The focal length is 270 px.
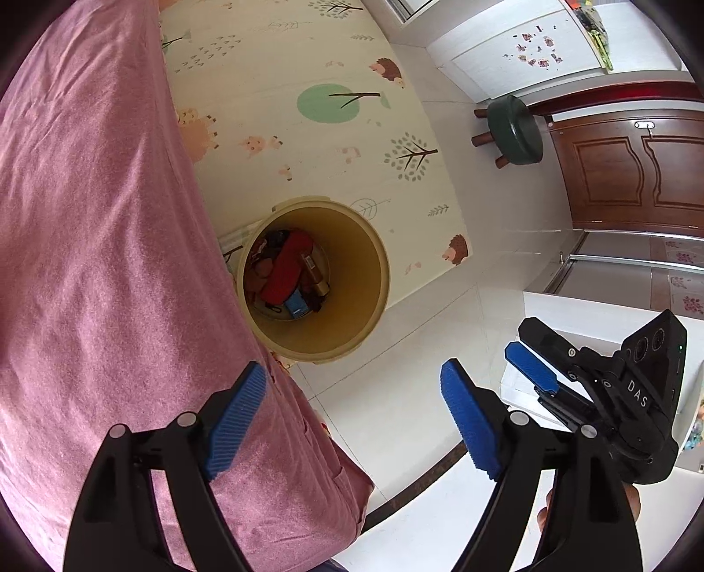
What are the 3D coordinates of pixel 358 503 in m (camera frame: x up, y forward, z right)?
(-0.278, 0.281, 0.007)

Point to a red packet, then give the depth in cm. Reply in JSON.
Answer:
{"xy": [286, 271], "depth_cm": 62.2}

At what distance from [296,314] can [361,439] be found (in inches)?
21.99

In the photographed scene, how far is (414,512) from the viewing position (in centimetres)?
92.9

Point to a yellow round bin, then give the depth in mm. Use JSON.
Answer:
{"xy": [379, 282], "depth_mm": 520}

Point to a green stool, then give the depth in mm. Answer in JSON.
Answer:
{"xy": [513, 130], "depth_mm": 801}

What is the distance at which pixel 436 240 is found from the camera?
2.995ft

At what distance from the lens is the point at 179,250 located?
0.160m

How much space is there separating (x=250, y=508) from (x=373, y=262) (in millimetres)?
455

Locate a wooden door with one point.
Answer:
(634, 172)

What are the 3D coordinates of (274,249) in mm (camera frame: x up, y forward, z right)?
(107, 620, -188)

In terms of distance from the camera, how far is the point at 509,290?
121.0cm

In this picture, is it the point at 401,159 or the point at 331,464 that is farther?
the point at 401,159

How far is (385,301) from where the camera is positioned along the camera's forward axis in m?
0.515

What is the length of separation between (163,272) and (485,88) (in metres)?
1.375

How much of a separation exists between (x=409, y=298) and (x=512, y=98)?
1.012 meters

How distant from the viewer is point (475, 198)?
1.018 metres

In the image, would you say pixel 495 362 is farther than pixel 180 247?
Yes

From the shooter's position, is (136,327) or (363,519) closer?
(136,327)

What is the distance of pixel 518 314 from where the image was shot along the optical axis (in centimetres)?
129.1

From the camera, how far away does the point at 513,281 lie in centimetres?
122.5
